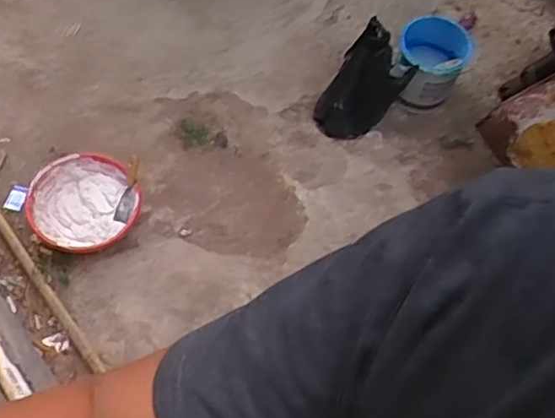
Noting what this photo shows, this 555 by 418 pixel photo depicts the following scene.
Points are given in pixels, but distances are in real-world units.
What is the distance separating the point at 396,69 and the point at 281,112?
342 millimetres

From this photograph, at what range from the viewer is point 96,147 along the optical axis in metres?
1.699

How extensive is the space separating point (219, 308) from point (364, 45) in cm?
75.2

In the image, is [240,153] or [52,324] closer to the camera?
[52,324]

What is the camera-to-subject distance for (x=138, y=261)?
1.520 meters

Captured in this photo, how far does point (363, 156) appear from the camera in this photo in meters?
1.761

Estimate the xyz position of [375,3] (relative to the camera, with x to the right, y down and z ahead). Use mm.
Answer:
(313, -654, 2048)

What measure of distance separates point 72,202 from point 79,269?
0.593 ft

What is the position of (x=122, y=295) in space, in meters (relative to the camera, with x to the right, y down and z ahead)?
(-0.363, 0.202, 1.488)

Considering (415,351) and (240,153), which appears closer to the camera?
(415,351)

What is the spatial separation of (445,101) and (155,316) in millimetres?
1019

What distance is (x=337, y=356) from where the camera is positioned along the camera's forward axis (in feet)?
0.869

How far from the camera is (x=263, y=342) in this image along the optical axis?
0.291m

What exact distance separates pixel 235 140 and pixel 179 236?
0.316 meters

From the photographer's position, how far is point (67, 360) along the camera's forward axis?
140.7 cm

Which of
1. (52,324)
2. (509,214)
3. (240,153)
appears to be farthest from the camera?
(240,153)

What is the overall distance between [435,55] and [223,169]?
656 mm

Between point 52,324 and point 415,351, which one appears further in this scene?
point 52,324

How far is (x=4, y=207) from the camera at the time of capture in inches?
62.10

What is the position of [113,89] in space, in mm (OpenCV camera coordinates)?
(-459, -332, 1773)

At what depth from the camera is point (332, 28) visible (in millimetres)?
1928

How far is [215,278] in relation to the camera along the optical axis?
59.58 inches

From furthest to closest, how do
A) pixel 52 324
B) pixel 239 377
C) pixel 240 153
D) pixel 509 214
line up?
pixel 240 153 → pixel 52 324 → pixel 239 377 → pixel 509 214
